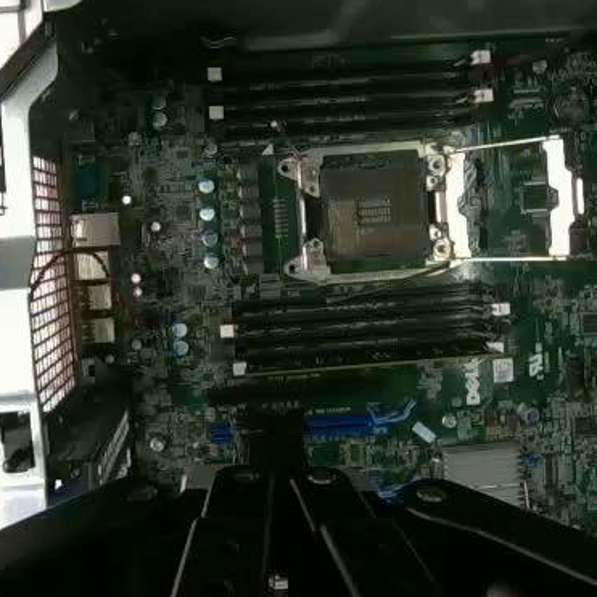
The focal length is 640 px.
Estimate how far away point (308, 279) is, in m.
0.353
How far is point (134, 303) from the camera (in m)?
0.350
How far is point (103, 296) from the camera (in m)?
0.337
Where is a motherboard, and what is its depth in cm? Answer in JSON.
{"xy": [362, 242], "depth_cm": 35.2}
